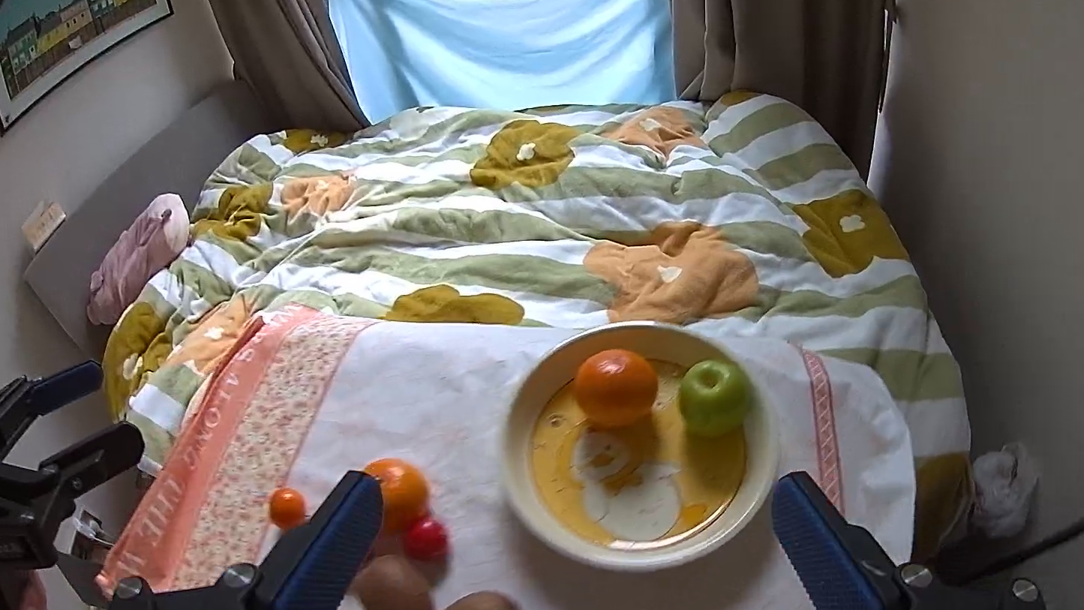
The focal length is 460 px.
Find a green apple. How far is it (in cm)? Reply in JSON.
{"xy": [714, 389], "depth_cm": 30.2}
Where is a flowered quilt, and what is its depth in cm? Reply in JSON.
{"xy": [726, 217], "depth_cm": 75.1}
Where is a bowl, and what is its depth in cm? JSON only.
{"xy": [659, 342], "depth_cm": 37.3}
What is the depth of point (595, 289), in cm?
70.5
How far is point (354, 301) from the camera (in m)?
0.786
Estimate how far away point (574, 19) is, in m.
1.172
